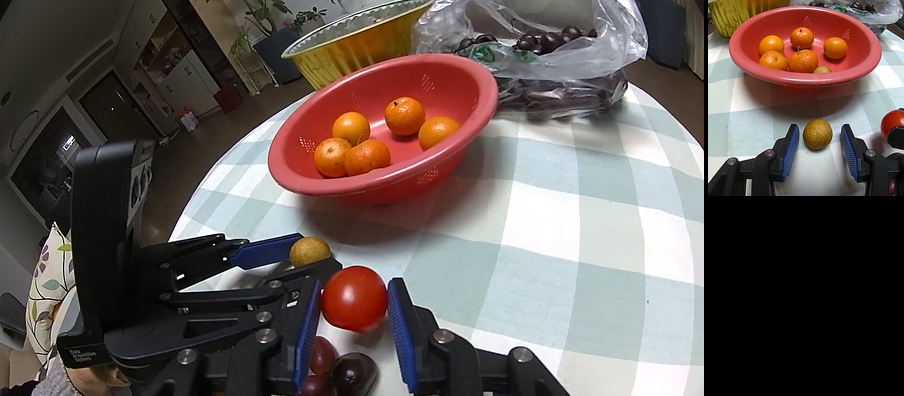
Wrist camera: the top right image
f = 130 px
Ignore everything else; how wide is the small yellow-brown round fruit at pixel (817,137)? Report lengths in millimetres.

~28 millimetres

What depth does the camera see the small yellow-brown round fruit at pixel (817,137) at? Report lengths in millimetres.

~107 millimetres

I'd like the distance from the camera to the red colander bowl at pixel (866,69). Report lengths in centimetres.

~11.4 centimetres

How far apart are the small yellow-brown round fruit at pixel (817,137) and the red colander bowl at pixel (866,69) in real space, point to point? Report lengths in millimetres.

~75 millimetres

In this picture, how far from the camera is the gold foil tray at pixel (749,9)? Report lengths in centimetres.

~17.5 centimetres

